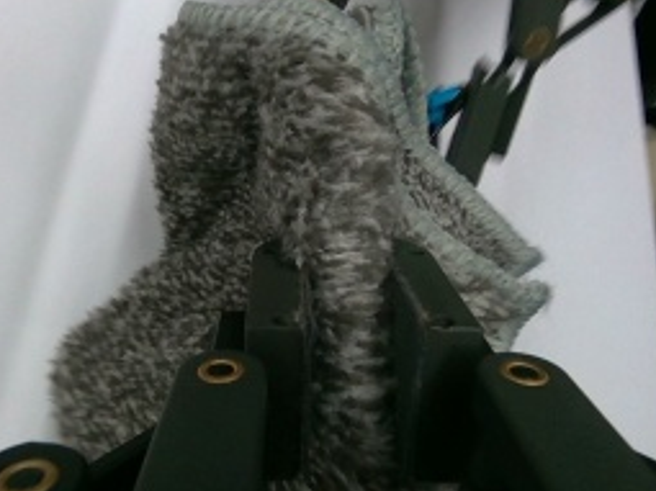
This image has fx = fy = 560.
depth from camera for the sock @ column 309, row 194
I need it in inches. Maybe 3.5 inches.
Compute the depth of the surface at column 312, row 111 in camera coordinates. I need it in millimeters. Depth: 87 millimeters.
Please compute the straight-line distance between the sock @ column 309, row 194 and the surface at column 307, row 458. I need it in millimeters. approx 41 millimeters
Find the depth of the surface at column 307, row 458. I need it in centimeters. It's 8.7 centimeters away.
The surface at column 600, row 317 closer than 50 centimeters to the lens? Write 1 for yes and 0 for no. 1
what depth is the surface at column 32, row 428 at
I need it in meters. Looks like 0.168 meters.
